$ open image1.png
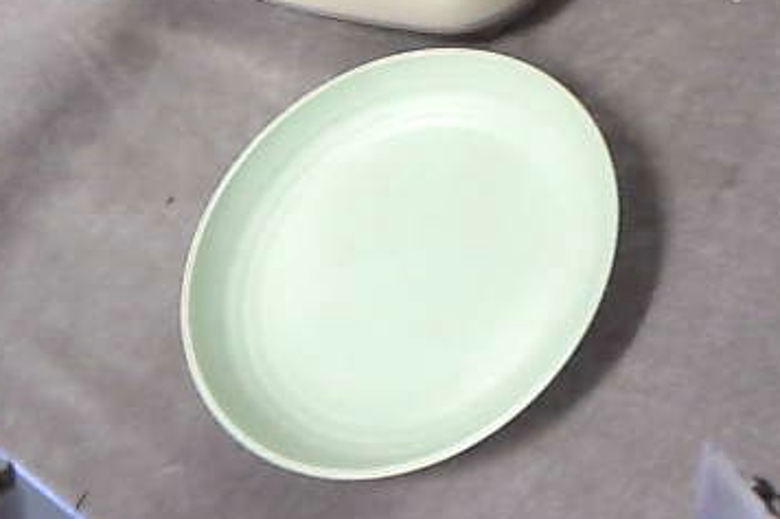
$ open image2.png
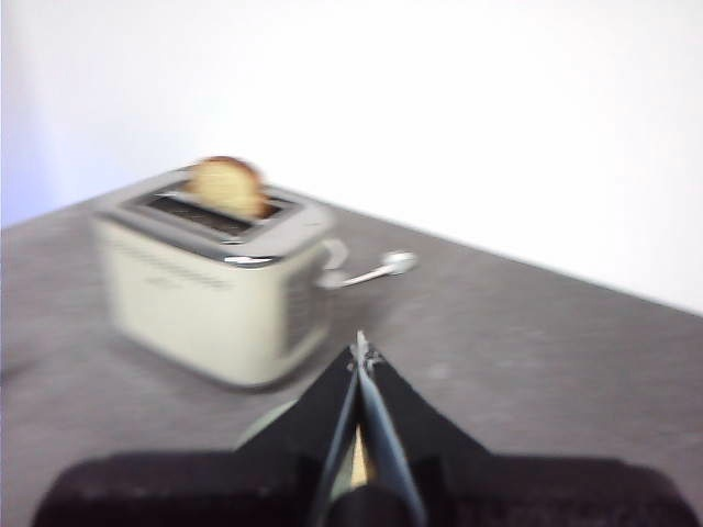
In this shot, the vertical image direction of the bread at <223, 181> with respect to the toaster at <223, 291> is up.
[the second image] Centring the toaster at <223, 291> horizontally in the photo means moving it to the right.
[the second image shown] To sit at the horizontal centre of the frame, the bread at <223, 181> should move right.
